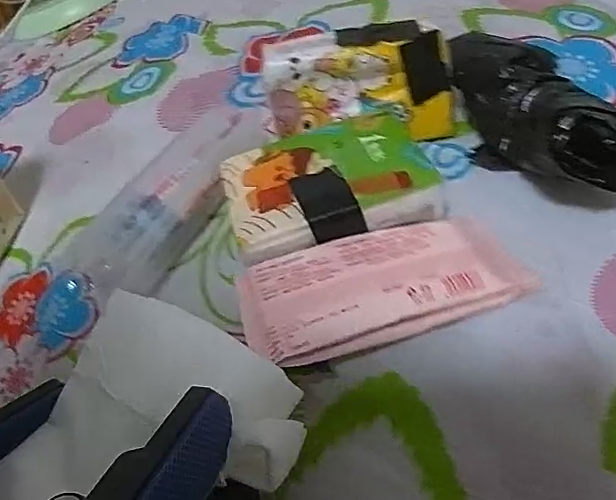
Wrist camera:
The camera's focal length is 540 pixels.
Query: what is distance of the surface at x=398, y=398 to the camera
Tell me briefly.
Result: The distance from the camera to the surface at x=398, y=398 is 15.2 cm.
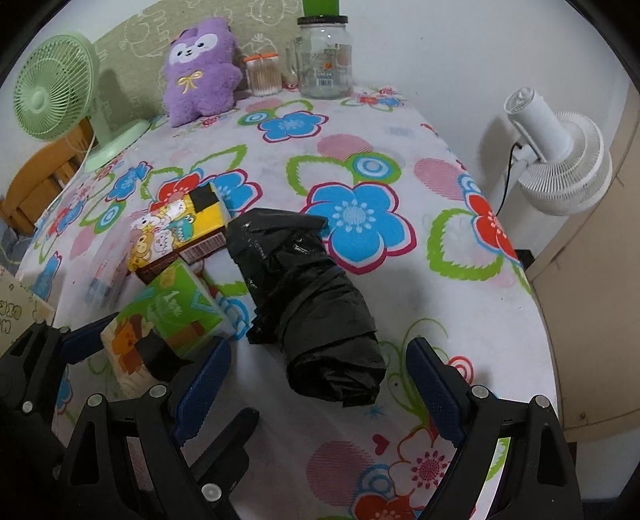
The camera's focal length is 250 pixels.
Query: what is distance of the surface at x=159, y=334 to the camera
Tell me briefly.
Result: The distance from the camera to the surface at x=159, y=334 is 9.9 cm.
